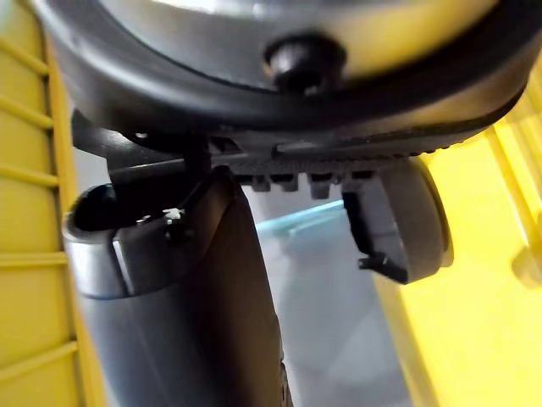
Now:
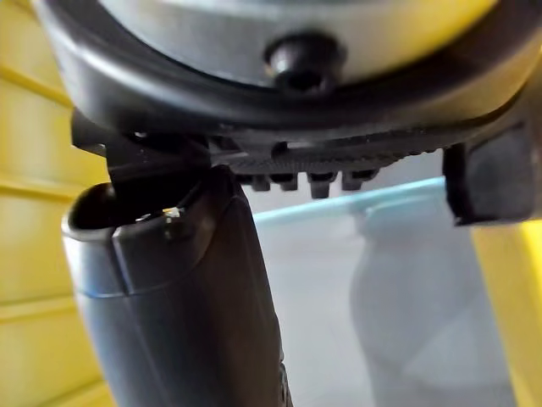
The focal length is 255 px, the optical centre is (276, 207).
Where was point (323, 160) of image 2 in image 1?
on the gripper
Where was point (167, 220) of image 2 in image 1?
on the gripper
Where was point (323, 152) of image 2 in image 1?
on the gripper
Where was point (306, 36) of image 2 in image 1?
on the gripper
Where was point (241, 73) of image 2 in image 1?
moved
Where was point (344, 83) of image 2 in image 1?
on the gripper
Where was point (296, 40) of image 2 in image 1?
on the gripper
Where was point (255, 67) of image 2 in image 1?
moved
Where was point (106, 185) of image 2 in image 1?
on the gripper
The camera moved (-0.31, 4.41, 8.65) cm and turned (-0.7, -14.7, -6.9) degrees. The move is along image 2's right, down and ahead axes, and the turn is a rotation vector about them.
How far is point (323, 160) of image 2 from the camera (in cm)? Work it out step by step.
Match in image 1: it moves with the camera, so can't triangulate
Depth by eye ≈ 8.1 cm
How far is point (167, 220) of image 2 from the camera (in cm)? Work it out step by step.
Match in image 1: it moves with the camera, so can't triangulate
Depth by eye ≈ 5.1 cm
